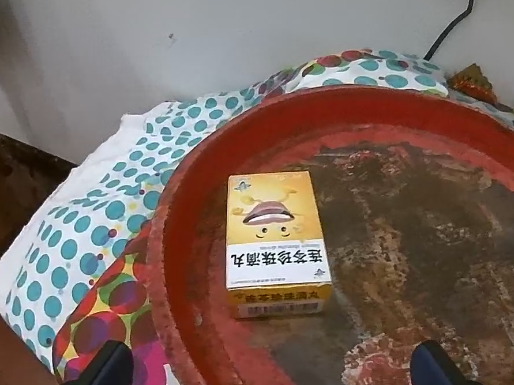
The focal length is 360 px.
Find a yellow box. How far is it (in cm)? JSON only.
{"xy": [277, 270], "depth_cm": 17.1}
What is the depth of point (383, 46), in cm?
40.6
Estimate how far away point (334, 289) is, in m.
0.20
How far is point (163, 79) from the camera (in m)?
0.65
